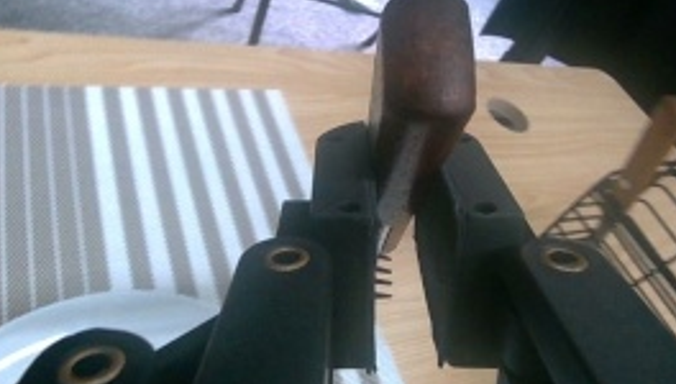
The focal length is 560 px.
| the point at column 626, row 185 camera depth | 30.2cm |
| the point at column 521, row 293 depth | 7.0cm |
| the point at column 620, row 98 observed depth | 70.1cm |
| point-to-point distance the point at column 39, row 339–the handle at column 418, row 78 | 26.0cm |
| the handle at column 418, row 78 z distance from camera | 7.1cm |
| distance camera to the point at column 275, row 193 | 39.1cm |
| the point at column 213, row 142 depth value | 39.8cm |
